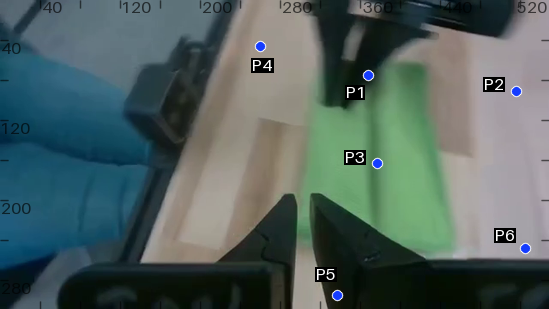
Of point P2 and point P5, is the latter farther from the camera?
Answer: no
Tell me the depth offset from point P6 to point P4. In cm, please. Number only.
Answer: 8.2
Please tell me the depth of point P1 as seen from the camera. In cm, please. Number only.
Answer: 21.2
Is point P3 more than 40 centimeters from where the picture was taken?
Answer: no
